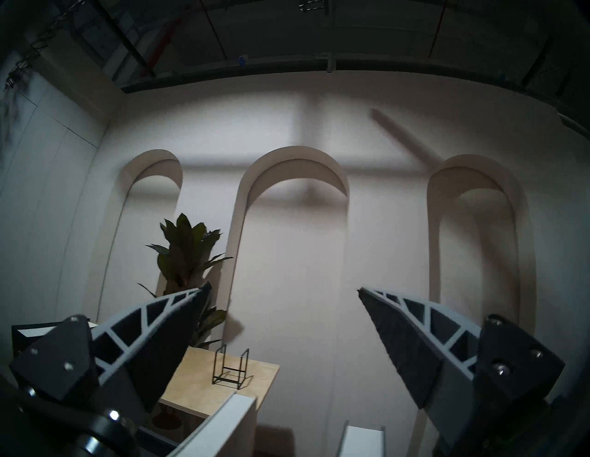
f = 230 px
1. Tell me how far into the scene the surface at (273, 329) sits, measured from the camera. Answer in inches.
58.5 in
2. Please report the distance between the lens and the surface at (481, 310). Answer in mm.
1285 mm
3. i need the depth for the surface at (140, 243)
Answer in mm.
1843 mm
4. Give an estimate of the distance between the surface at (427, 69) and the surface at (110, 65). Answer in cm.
436.2 cm
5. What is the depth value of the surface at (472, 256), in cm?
139.0 cm
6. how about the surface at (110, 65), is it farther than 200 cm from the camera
yep
